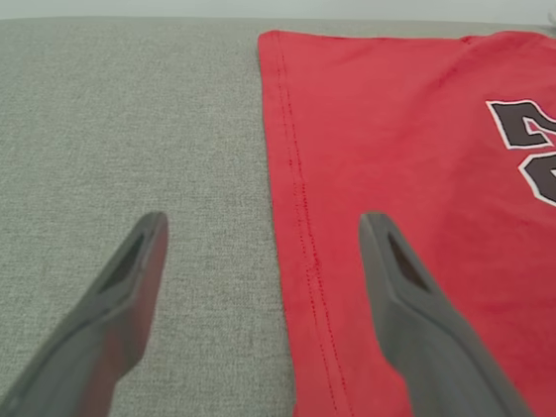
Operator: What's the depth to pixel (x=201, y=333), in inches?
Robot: 7.8
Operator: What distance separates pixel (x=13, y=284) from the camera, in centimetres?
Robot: 20.8
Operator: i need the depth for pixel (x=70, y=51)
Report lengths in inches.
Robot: 14.1
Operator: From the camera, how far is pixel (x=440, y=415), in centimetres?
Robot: 7.0
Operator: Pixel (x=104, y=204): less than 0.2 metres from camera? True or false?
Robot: False.
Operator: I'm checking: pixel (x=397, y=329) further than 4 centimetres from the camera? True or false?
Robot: True.
